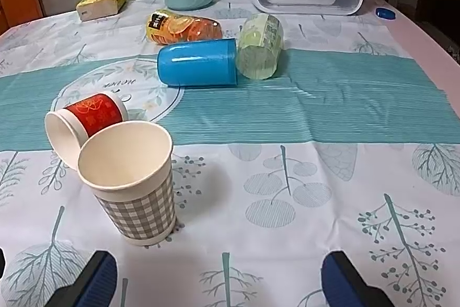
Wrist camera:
Quick check: is the pale green cup at (261, 47) less than 1 inch wide?
1) Yes
2) No
2
is the orange juice bottle left or right of the pale green cup at (261, 47) in this picture?
1) left
2) right
1
Using the wrist camera's axes, express the position of the blue cup at (198, 63) relative to the pale green cup at (261, 47) as left/right, up/down and forward/back distances.
1) left 3.2 inches / down 1.0 inches / back 0.3 inches
2) right 3.2 inches / down 1.0 inches / back 0.3 inches
3) left 3.2 inches / up 1.0 inches / back 0.3 inches
4) right 3.2 inches / up 1.0 inches / back 0.3 inches
1
